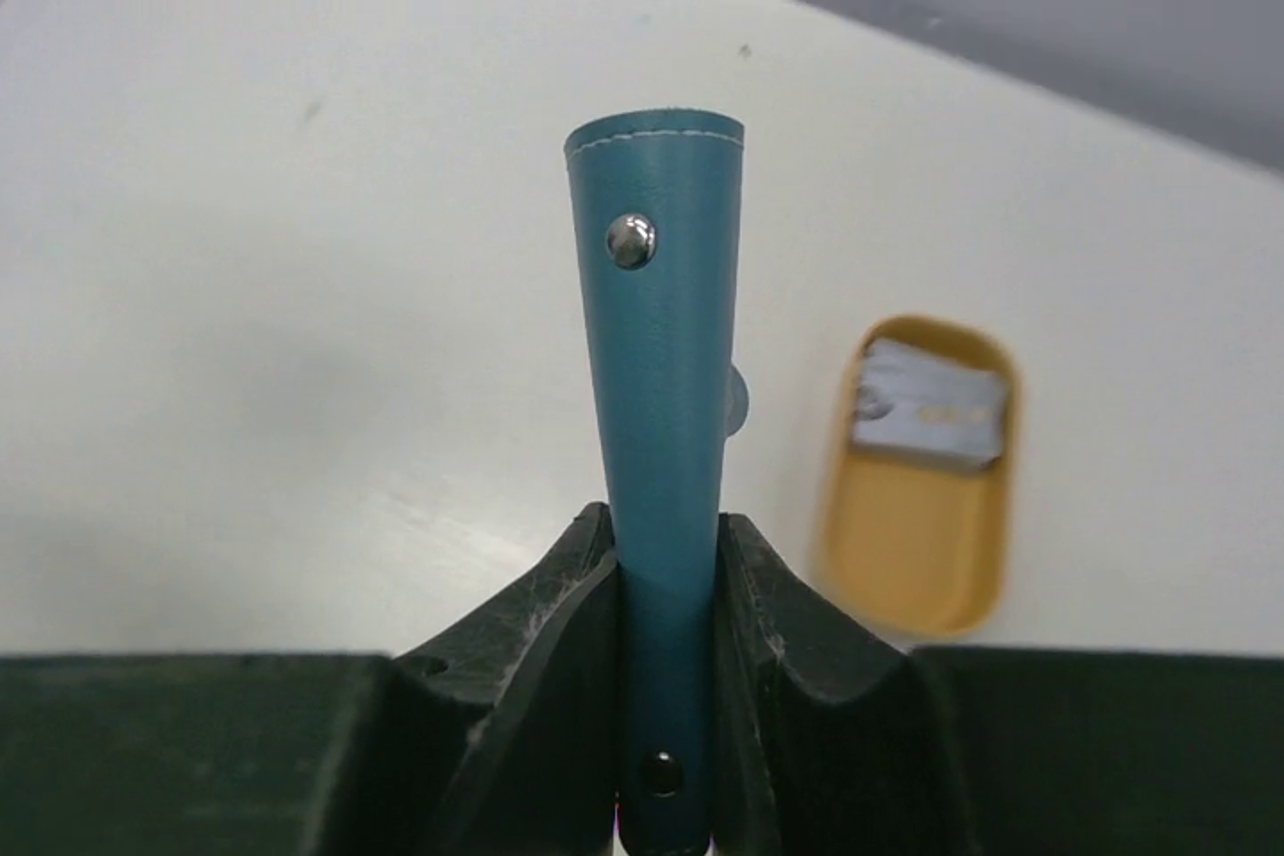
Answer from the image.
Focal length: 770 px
Question: Report x, y, z in meters for the metal stud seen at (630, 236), relative to the camera, with axes x forward, y right, z down.
Answer: [0.095, -0.006, -0.023]

